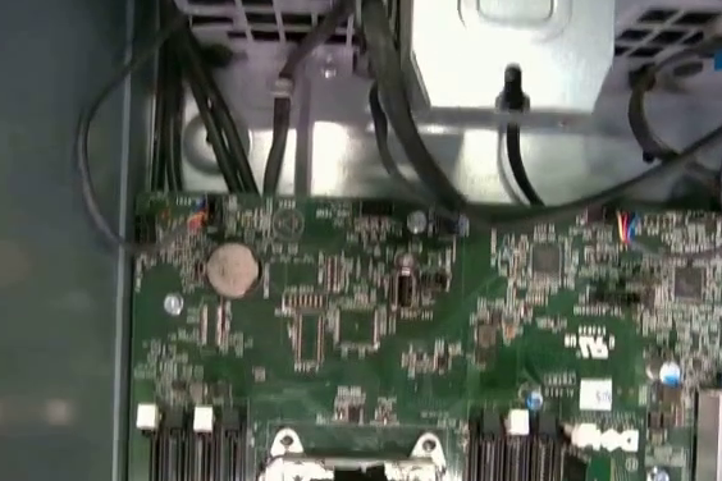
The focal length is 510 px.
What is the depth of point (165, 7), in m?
0.188
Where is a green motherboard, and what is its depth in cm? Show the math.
Position in the image: (556, 349)
Edges: (132, 383), (711, 391)
Span in the image = sqrt((711 - 132)^2 + (391 - 383)^2) = 579 px
Real span: about 22.8 cm
Depth = focal length * real span / span in the image = 510 * 22.8 / 579 = 20.1 cm
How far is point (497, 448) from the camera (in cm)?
19.6
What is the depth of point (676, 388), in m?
0.198
